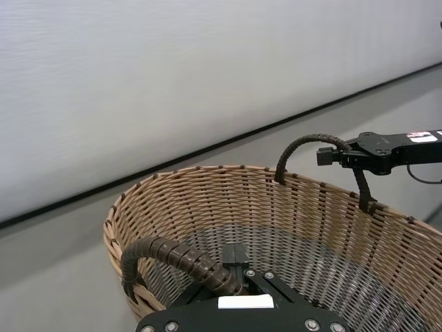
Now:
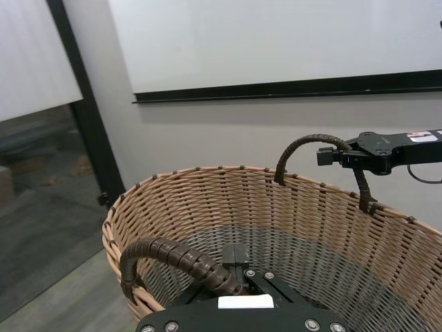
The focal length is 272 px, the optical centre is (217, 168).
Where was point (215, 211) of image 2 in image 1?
[215, 211]
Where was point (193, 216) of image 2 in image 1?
[193, 215]
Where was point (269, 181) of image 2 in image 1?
[269, 180]
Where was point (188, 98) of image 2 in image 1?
hidden
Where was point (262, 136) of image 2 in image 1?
hidden
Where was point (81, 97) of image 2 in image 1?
hidden
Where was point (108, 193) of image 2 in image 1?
hidden
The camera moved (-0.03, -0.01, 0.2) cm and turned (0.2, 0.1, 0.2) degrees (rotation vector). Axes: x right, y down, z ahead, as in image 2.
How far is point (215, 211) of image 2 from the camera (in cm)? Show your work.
Same point in image 1: (215, 211)
Lens distortion: small
Corrected for the turn = (215, 211) rotated by (-0.2, -0.1, -0.2) degrees = (215, 212)
Shift in y = 212 - 211 = 1 px, too small to triangulate
Depth by eye ≈ 49.3 cm
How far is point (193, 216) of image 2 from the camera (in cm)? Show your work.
Same point in image 1: (193, 215)
Lens distortion: small
Corrected for the turn = (193, 215) rotated by (-0.2, -0.1, -0.2) degrees = (193, 216)
Shift in x = 193 - 193 = 0 px, too small to triangulate
Depth by eye ≈ 48.2 cm
